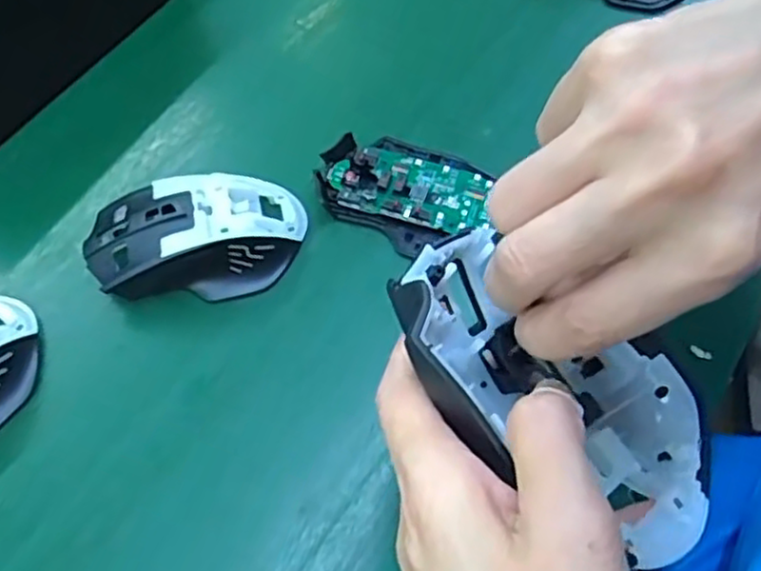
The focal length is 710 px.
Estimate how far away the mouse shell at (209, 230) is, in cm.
38.1
